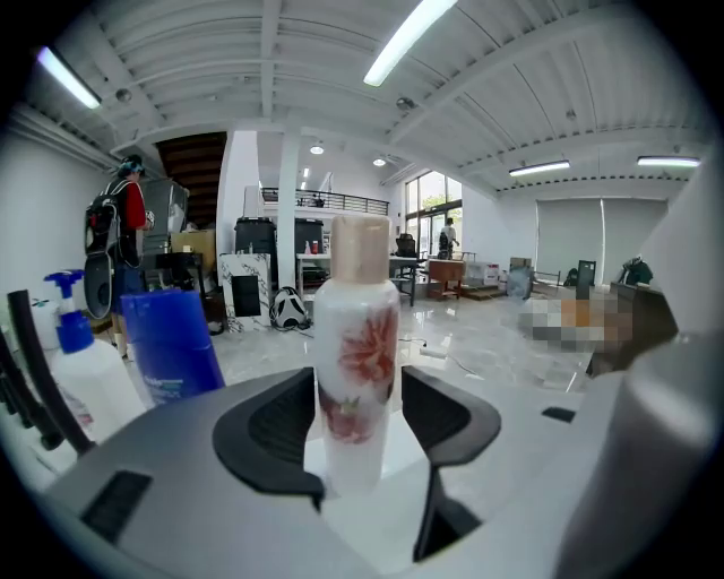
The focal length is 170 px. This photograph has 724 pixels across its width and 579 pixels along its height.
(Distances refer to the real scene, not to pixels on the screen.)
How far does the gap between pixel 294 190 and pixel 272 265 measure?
1.079 m

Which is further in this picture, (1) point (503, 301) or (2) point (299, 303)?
(1) point (503, 301)

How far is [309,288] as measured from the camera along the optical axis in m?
2.537

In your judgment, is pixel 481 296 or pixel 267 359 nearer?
pixel 267 359

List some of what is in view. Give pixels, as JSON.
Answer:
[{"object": "bottle", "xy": [356, 363]}]

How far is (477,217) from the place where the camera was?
4.761 metres

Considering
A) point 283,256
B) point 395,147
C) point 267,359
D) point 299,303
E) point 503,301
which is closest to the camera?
point 267,359

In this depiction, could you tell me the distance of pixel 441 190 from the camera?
5676 millimetres

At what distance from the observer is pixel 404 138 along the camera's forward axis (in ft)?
7.995

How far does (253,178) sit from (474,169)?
4.908 meters

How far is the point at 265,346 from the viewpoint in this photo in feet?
4.563

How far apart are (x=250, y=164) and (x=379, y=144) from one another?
8.534 feet

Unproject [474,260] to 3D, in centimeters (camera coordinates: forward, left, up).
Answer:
(503.2, -373.8, 88.5)

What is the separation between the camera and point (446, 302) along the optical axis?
9.739 ft

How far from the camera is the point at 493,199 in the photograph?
13.391 ft

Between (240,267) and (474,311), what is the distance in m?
3.247

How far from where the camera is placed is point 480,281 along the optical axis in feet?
14.405

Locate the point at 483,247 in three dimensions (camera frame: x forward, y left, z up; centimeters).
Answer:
(473.3, -391.0, 129.4)
